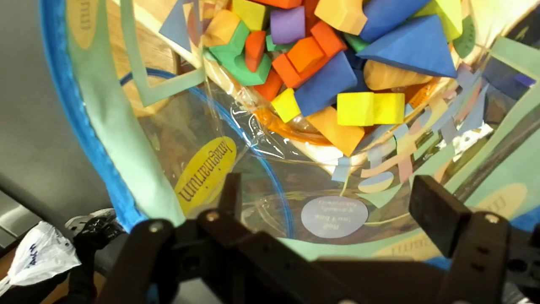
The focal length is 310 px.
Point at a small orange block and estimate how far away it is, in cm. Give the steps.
Location: (255, 40)
Edge pixels: (253, 72), (255, 31)
Apparent span = √((255 − 253)² + (72 − 31)²) = 41 px
True span ≈ 4.6 cm
Depth = focal length × true span / apparent span = 310 × 4.6 / 41 = 34.8 cm
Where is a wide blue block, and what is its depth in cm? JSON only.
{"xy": [387, 13], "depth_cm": 30.2}
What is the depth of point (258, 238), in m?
0.094
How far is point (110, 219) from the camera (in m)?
1.974
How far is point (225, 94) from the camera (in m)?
0.412
